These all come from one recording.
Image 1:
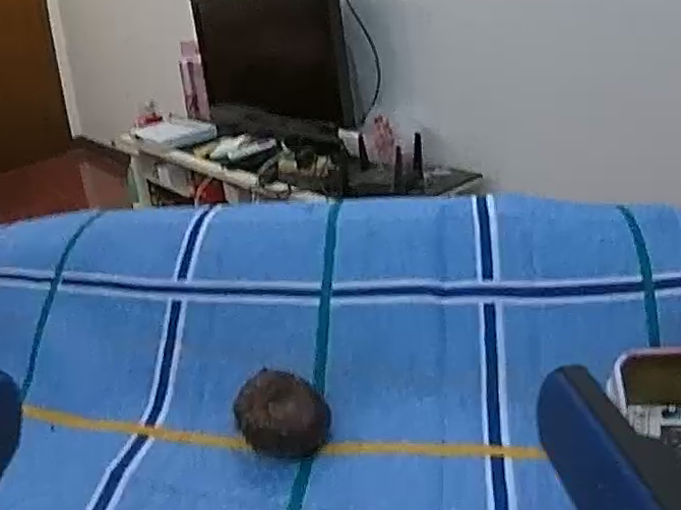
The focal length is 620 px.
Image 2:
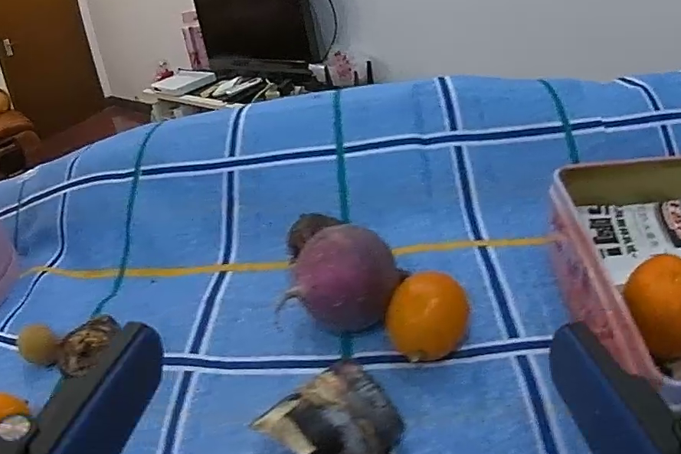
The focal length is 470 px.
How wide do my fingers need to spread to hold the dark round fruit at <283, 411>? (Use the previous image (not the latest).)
The width across the dark round fruit at <283, 411> works out to 4.1 cm.
